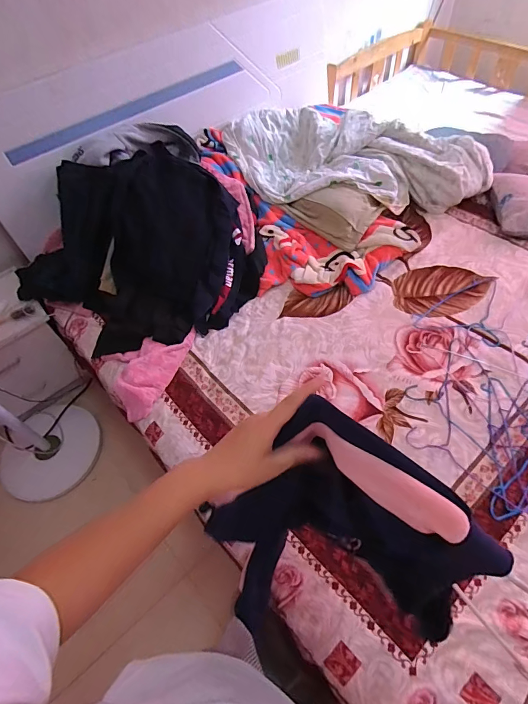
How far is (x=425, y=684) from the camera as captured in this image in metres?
0.76

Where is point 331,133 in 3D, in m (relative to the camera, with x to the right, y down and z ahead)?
(0.311, -1.000, 1.723)

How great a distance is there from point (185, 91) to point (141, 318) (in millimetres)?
1068

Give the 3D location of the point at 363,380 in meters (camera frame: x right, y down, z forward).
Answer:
(0.307, 0.089, 1.165)

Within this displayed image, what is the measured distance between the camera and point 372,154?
159.7cm

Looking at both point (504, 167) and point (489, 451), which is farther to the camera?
point (504, 167)

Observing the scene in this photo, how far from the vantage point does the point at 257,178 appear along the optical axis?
166.5 cm

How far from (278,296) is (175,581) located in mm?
1097

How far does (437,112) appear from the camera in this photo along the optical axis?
7.533 feet

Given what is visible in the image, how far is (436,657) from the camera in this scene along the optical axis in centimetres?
78.1

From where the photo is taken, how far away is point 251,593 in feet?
2.90

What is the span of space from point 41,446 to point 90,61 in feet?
5.08

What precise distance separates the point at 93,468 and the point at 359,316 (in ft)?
4.20

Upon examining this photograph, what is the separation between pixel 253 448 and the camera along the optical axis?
0.39m

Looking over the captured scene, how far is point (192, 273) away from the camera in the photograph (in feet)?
4.54

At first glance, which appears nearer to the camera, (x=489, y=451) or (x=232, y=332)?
(x=489, y=451)

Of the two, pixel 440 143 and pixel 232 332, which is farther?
pixel 440 143

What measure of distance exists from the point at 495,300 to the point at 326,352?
2.079ft

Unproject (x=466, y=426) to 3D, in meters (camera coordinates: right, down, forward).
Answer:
(0.574, 0.212, 1.066)

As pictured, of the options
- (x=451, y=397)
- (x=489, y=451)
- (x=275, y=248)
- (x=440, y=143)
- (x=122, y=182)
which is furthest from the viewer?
(x=440, y=143)

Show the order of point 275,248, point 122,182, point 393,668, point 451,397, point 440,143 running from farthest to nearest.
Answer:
point 440,143 → point 275,248 → point 122,182 → point 451,397 → point 393,668

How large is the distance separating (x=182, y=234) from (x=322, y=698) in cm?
155.1

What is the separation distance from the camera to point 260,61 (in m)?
1.76
